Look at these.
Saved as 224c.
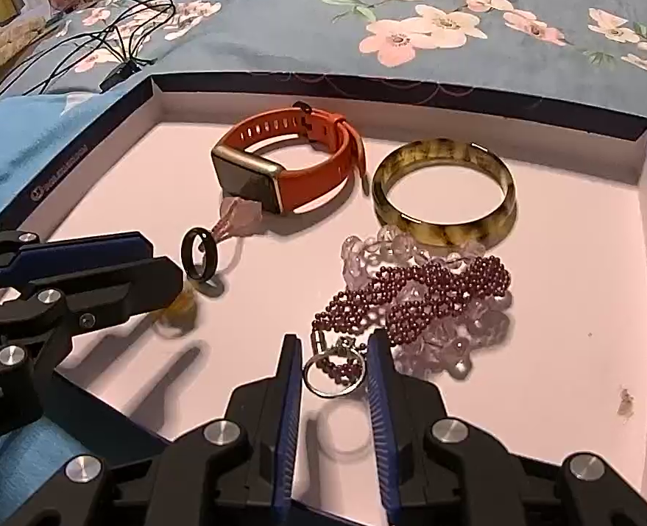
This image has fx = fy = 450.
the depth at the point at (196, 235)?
~7.1 inches
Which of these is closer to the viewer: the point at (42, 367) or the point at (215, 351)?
the point at (42, 367)
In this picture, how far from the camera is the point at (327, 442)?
~5.2 inches
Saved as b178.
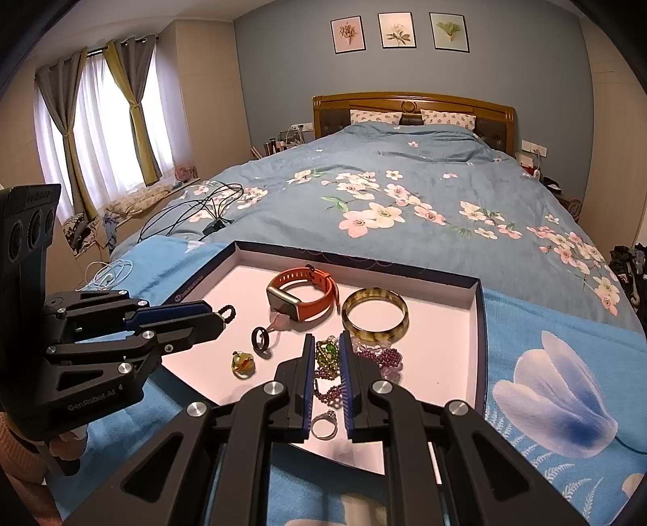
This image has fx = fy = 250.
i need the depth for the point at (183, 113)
~67.3 inches
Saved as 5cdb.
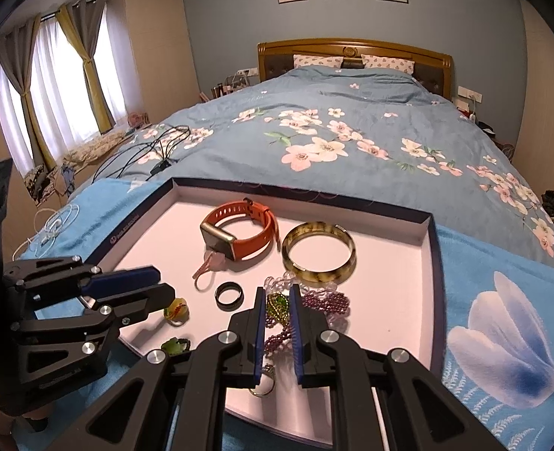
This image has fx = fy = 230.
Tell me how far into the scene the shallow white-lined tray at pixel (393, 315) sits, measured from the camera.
~5.6 inches
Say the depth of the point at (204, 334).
~5.8 inches
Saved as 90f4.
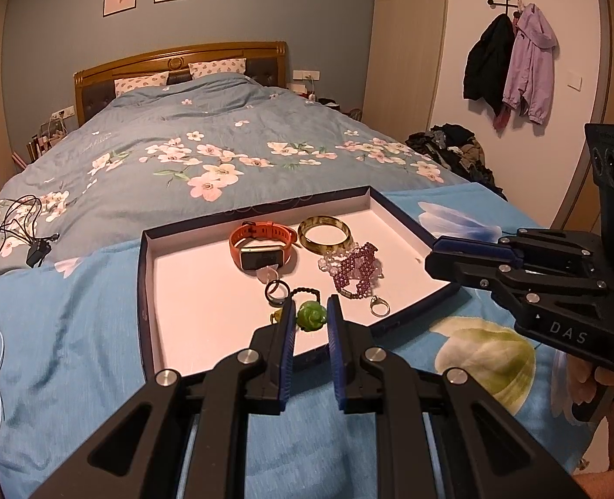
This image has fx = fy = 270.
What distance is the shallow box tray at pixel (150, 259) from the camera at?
~9.9 inches
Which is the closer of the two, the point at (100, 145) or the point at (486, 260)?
the point at (486, 260)
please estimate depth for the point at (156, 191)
~18.1 inches
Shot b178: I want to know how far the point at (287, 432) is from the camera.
~2.6 inches
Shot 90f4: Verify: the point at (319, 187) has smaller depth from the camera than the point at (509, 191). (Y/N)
Y
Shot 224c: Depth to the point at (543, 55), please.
~15.8 inches
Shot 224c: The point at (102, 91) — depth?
~24.0 inches
